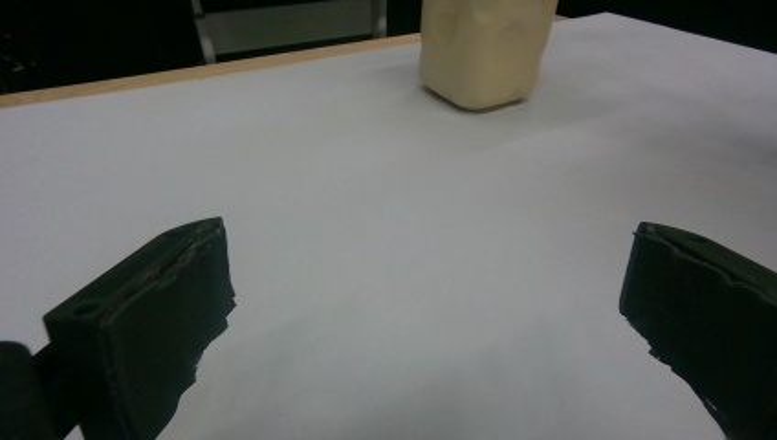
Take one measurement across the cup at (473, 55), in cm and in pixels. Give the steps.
Physical size ≈ 9.7 cm
Endpoints: (420, 55), (541, 55)
Size in pixels = 541 − 420 = 121 px
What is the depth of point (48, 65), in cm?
144.8
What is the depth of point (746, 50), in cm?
47.0
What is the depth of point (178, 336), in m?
0.070
